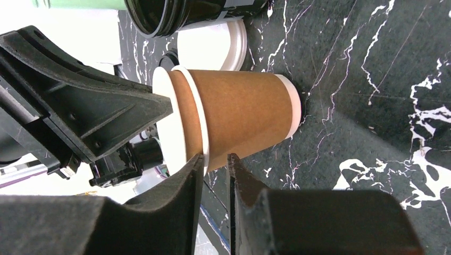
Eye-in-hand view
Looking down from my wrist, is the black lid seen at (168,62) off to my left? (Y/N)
Y.
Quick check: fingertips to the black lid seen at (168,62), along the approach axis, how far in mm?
About 211 mm.
